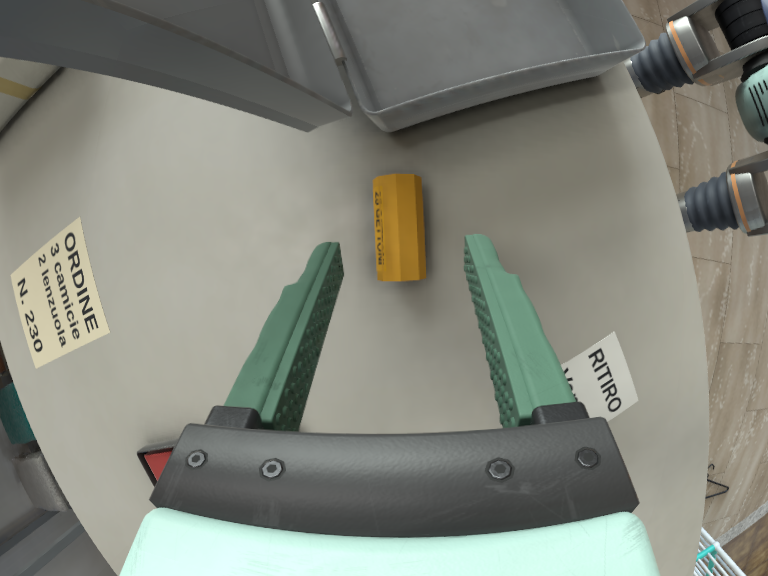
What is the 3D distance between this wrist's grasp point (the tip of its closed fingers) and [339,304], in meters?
0.074

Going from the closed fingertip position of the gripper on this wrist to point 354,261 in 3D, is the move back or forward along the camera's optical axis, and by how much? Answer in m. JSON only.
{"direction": "forward", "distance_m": 0.058}

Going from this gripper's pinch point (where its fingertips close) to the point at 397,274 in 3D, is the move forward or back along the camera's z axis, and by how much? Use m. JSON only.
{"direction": "forward", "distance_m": 0.030}

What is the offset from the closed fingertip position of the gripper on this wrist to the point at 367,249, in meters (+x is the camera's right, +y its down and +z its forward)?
(-0.018, -0.008, 0.056)

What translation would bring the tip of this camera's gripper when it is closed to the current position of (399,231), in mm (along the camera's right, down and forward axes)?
(0, -15, 27)

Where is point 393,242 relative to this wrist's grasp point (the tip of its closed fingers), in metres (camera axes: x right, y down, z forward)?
(-0.003, -0.009, 0.029)

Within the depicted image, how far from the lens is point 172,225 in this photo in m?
0.233

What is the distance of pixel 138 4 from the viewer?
8.1 centimetres

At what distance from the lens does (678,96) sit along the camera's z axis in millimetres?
972

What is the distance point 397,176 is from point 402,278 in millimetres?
53

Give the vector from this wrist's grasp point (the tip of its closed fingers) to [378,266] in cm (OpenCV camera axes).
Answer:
(-1.1, 0.3, 3.6)

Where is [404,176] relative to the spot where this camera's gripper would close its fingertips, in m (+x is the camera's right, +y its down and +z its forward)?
(0.002, -0.044, 0.026)

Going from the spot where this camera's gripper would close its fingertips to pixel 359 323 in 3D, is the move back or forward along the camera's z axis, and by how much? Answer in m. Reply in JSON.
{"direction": "forward", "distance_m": 0.061}

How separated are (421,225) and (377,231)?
0.024m

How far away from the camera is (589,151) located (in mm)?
206

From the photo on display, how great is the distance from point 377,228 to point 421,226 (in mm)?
24

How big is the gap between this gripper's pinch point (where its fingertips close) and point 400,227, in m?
0.032

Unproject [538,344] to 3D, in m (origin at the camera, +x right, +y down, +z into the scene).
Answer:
(0.040, 0.015, 0.093)

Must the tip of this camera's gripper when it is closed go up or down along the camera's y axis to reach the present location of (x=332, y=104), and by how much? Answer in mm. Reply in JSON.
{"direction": "up", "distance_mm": 58}

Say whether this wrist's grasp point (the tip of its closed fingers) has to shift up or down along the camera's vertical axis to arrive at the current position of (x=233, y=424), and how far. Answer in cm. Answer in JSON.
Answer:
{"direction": "down", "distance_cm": 4.4}
